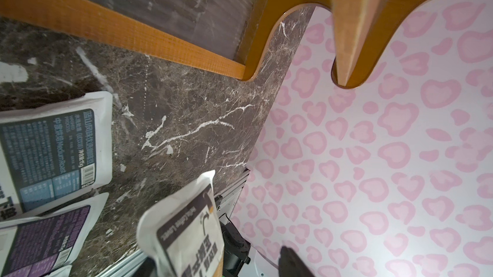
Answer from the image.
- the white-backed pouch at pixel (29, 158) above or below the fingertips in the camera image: above
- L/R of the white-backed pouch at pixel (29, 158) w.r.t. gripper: left
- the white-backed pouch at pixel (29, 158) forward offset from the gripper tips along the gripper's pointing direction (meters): 0.056
